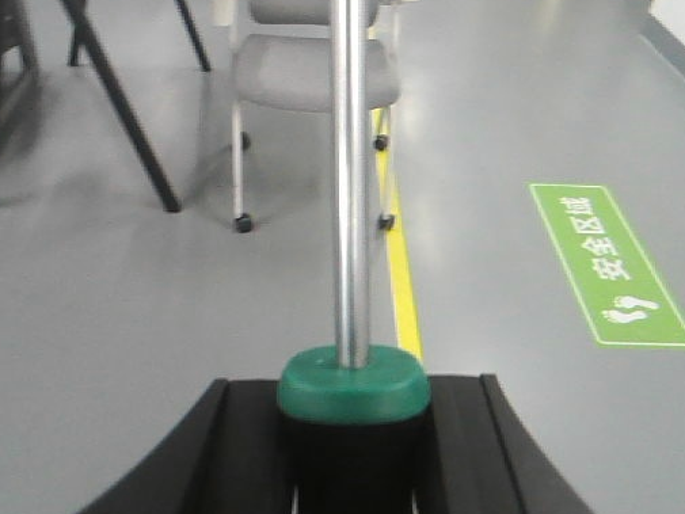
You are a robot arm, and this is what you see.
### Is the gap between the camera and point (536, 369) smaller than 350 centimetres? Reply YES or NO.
YES

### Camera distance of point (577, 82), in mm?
About 2935 millimetres.

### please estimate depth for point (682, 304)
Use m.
Around 1.835 metres.

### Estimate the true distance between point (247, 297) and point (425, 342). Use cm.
Just about 48.0 centimetres.

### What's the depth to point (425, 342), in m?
I'd say 1.665 metres.

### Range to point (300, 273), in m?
That's 1.854 metres.

